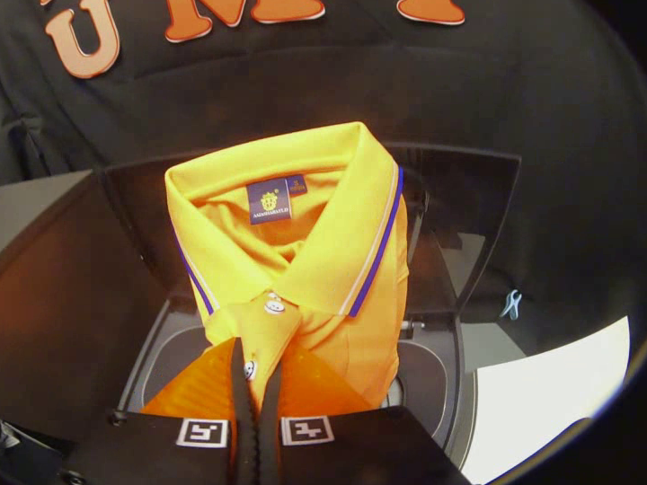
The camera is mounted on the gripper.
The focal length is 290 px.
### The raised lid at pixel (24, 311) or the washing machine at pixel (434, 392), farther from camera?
washing machine

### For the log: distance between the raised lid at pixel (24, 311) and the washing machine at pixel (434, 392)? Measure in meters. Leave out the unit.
0.447

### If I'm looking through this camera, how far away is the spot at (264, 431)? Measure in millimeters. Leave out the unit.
72

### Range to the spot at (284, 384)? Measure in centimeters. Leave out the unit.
10.0

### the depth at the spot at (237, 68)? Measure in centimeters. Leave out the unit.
52.4

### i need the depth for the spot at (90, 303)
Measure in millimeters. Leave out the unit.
257

